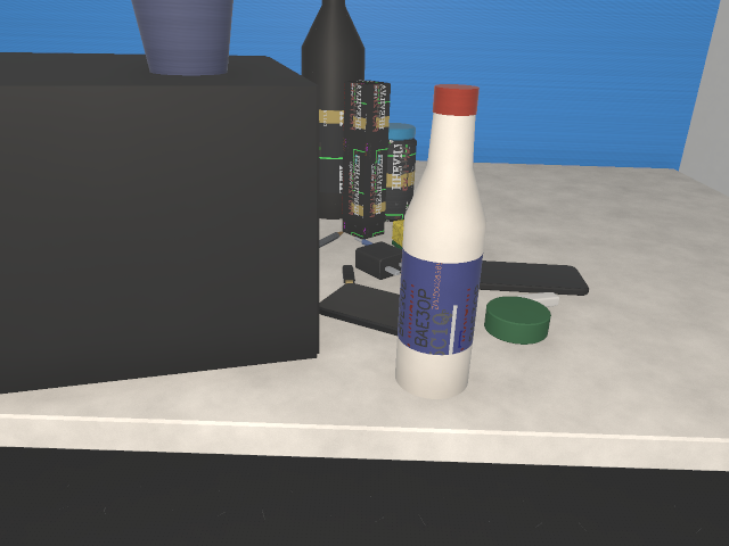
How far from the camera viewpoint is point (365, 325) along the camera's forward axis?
559 mm

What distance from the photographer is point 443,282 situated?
0.42 meters

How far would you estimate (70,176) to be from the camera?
40.0 cm

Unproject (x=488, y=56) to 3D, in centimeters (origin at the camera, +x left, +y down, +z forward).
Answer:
(-24.2, -42.4, 114.7)

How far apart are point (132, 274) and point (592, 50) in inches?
40.55

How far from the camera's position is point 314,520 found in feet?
3.95

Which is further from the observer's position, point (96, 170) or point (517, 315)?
point (517, 315)

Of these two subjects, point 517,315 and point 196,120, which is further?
point 517,315

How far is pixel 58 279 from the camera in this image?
0.42 m

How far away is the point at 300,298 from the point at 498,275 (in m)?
0.27

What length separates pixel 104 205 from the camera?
0.41 metres

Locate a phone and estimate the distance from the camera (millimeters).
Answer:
[532,278], 660 millimeters

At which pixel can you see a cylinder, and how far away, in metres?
[517,320], 0.537 metres

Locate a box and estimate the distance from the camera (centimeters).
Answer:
(365, 157), 73.7 centimeters

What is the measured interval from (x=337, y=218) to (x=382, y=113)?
0.606 ft

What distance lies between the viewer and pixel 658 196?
40.41 inches

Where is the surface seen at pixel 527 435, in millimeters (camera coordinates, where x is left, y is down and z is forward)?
(-118, 117, 424)

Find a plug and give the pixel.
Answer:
(379, 259)

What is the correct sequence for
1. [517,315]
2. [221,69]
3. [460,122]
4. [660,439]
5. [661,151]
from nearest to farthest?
1. [460,122]
2. [660,439]
3. [221,69]
4. [517,315]
5. [661,151]

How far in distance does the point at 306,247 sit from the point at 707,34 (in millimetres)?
1059

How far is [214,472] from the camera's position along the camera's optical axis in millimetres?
1320
